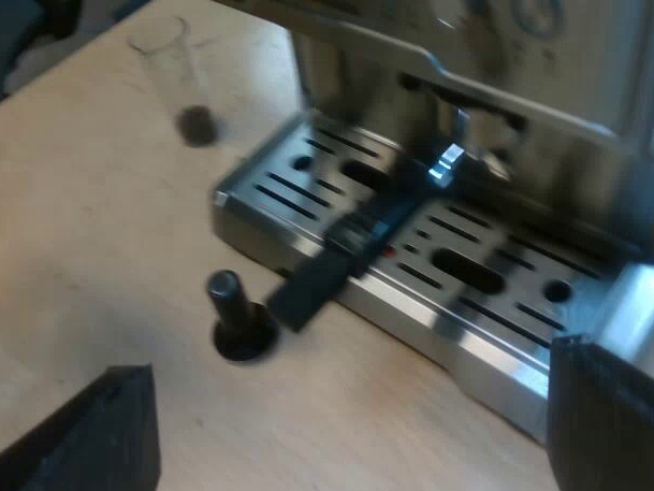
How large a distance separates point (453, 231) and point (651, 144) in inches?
8.68

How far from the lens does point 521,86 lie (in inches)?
10.39

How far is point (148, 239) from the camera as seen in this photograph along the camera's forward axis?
0.578m

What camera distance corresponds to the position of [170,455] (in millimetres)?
447

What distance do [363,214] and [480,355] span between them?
12.4cm

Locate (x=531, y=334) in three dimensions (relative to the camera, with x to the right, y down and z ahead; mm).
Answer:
(125, 55, 401)

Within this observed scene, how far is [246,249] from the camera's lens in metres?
0.531

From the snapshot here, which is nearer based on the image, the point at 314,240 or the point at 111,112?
the point at 314,240

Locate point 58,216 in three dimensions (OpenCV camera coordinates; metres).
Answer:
(-0.247, -0.027, 0.613)

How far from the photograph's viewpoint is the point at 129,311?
531mm

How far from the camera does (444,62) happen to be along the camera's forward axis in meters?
0.280

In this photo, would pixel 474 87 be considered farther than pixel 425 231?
No

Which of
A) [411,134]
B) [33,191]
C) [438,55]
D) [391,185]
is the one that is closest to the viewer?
[438,55]

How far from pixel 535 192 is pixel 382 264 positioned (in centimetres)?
11.7

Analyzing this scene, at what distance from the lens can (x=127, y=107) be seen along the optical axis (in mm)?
704

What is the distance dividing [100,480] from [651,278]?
40.6 centimetres

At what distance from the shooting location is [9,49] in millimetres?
1250

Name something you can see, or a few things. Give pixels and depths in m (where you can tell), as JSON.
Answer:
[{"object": "black knob", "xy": [237, 316], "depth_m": 0.459}, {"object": "glass", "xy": [173, 74]}, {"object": "drip tray", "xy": [447, 273], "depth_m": 0.447}]
